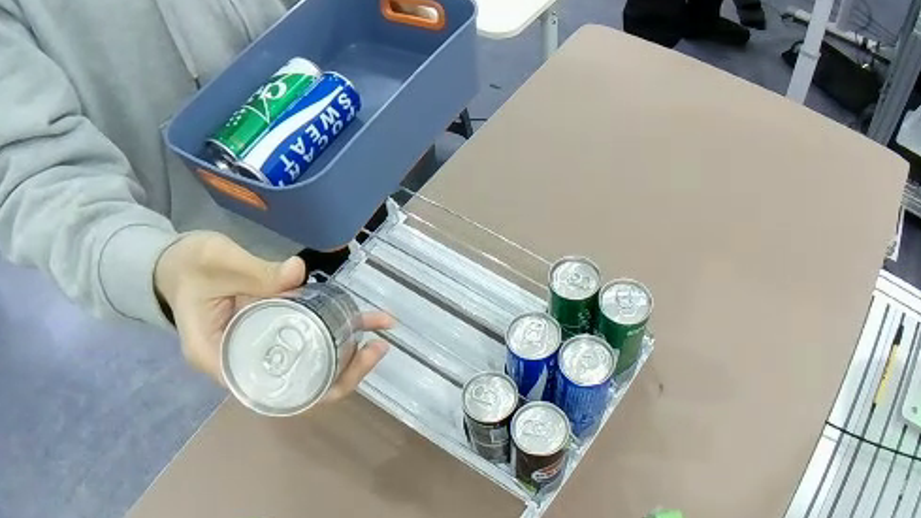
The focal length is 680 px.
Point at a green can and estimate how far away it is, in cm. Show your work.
Pixel: (624, 302)
Edges: (597, 326), (646, 329)
Apparent size = √((646 − 597)² + (329 − 326)²) = 49 px
Physical size ≈ 4.7 cm
Distance = focal length × physical size ÷ apparent size = 680 × 4.7 ÷ 49 = 65.2 cm
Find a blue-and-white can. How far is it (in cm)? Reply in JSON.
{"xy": [311, 125], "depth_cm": 58.5}
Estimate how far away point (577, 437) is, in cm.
67.0
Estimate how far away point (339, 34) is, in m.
0.699
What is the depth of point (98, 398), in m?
1.792
